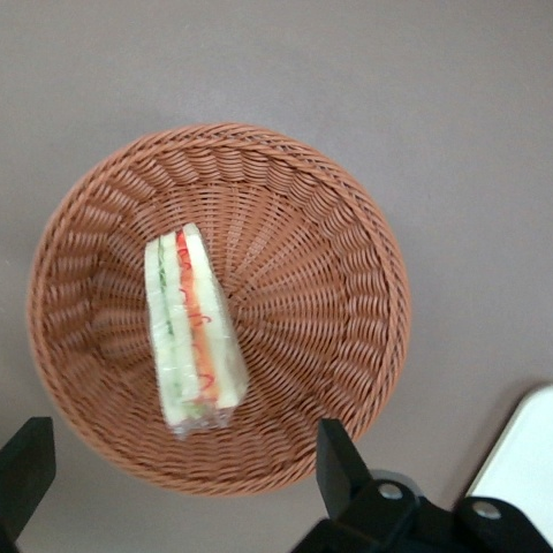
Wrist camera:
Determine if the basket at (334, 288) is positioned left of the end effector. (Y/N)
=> N
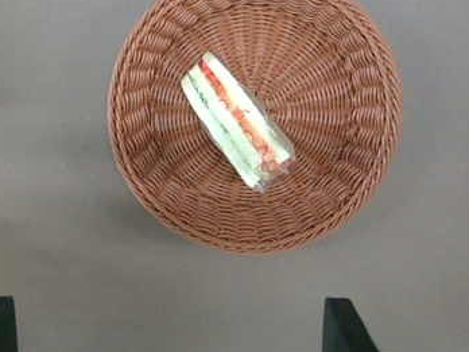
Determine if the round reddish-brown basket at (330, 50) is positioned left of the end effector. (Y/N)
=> N
